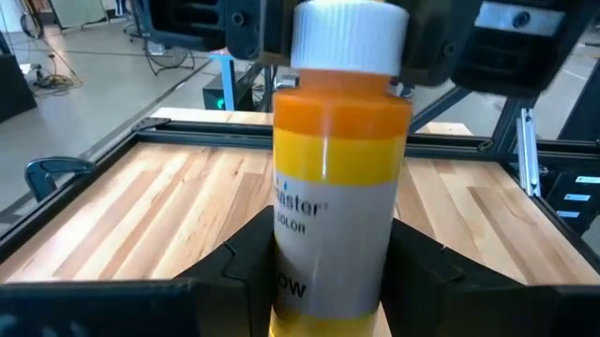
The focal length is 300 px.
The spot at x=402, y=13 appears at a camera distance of 0.070 meters.
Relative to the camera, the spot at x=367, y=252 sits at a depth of 0.077 meters.
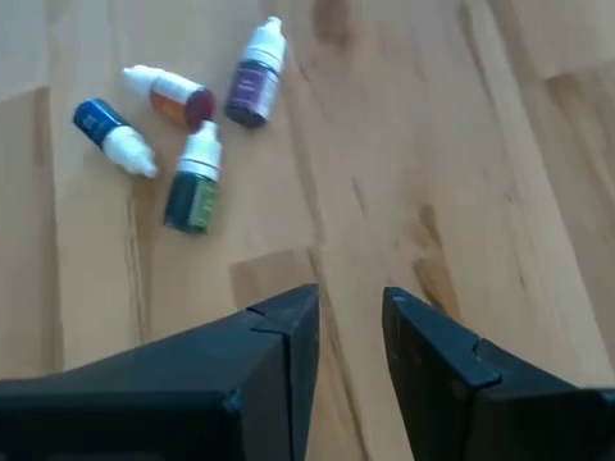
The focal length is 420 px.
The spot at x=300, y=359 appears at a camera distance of 0.072 meters.
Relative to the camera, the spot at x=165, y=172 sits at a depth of 0.198 meters.
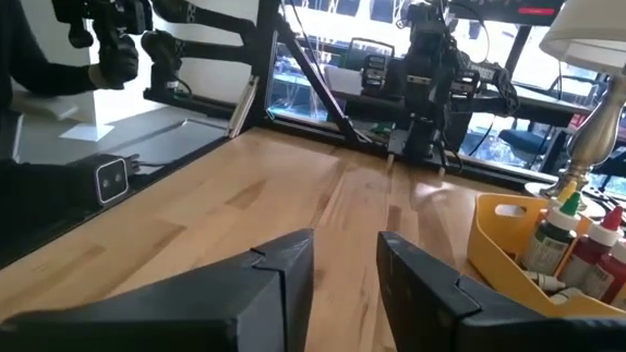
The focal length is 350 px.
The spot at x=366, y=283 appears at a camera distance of 0.367 meters.
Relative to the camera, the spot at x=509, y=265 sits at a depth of 0.356 meters.
